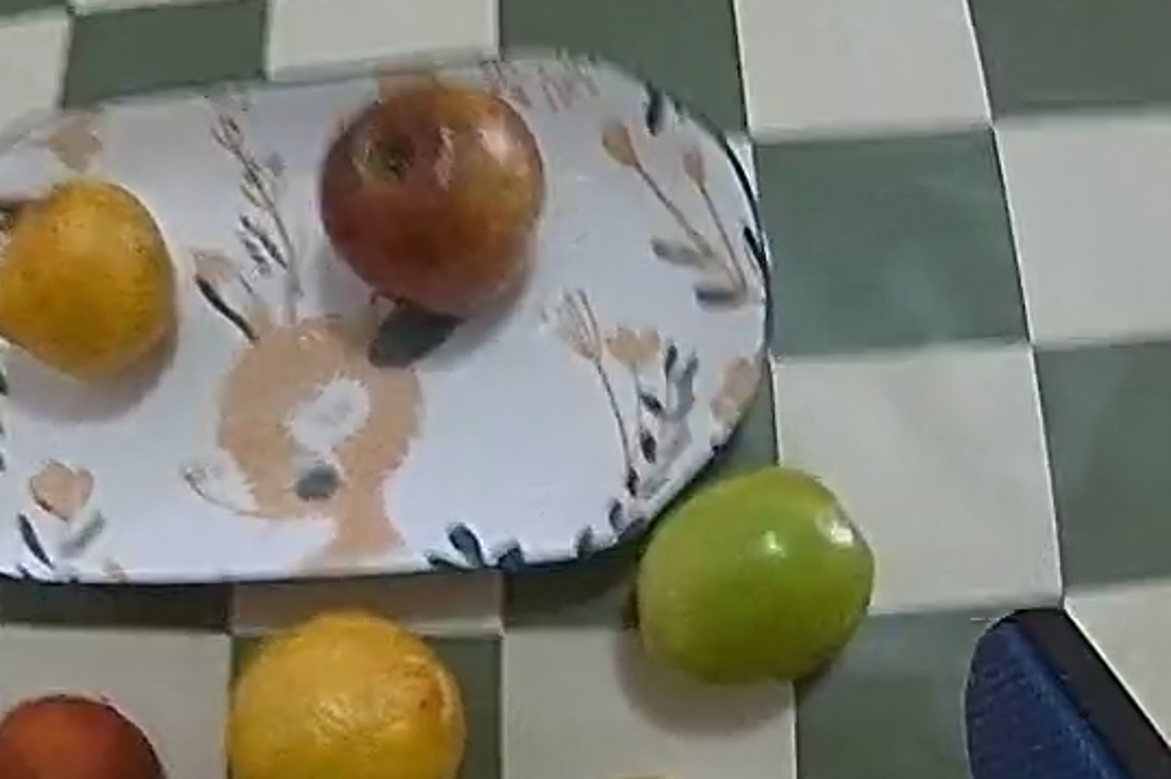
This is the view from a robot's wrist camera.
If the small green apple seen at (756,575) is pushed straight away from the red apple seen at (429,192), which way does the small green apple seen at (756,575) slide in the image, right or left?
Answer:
right
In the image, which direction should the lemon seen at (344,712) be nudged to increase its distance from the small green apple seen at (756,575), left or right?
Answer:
left
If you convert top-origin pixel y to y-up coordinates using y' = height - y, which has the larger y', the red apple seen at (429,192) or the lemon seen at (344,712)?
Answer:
the red apple
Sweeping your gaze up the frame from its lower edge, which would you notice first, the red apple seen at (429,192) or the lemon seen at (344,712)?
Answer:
the lemon
